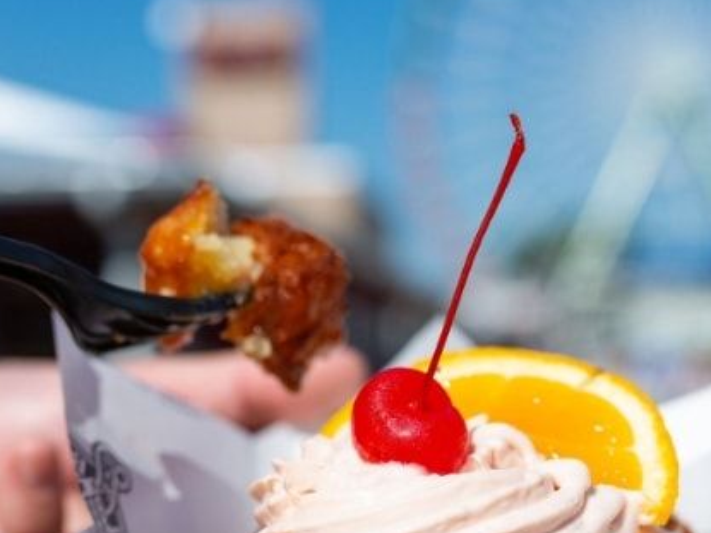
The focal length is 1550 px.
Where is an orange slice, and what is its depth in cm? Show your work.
Pixel: (566, 415)
Opposite edges: (422, 360), (675, 463)
Apparent size = √((675 - 422)² + (463 - 360)²) = 273 px
Actual size ≈ 5.7 cm
Depth = focal length × actual size / apparent size = 1550 × 5.7 / 273 = 32.4 cm
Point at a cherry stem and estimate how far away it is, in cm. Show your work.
Pixel: (475, 247)
Opposite edges: (424, 398), (519, 120)
Apparent size = √((519 - 424)² + (398 - 120)²) = 294 px
Actual size ≈ 5.5 cm
Depth = focal length × actual size / apparent size = 1550 × 5.5 / 294 = 29.0 cm
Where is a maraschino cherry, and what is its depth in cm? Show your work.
Pixel: (417, 395)
Opposite edges: (393, 460), (519, 120)
Apparent size = √((519 - 393)² + (460 - 120)²) = 363 px
Actual size ≈ 6.9 cm
Depth = focal length × actual size / apparent size = 1550 × 6.9 / 363 = 29.5 cm
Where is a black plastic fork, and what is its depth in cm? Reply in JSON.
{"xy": [72, 290], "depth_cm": 31.7}
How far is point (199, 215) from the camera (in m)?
0.36
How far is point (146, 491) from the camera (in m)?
0.34
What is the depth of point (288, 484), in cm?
30.4
